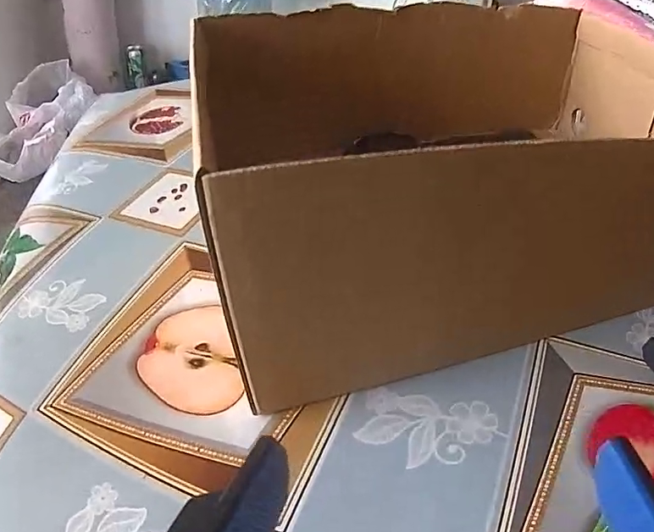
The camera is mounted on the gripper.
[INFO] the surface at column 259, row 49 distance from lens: 0.319 meters.
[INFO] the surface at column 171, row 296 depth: 0.271 meters.
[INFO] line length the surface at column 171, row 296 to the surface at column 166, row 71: 1.866 meters.
